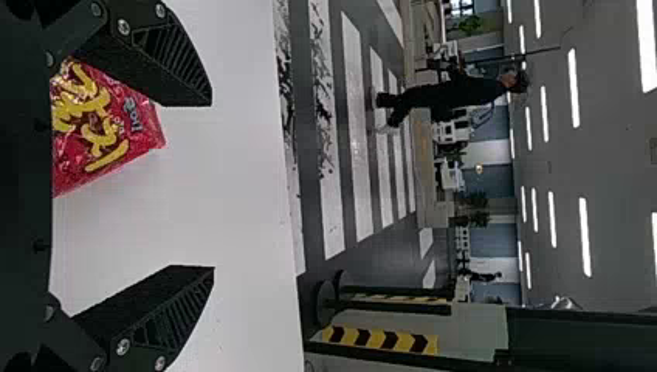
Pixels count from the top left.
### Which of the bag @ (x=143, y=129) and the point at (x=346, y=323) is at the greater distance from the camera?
The point at (x=346, y=323).

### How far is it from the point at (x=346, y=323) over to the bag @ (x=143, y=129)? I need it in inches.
About 94.5 inches.

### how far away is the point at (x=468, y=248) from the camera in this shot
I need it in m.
About 11.173 metres.

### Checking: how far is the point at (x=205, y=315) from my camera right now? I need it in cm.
About 43.2 centimetres.

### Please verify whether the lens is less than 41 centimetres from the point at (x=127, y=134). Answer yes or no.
Yes.

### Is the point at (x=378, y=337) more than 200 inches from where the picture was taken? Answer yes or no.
No.

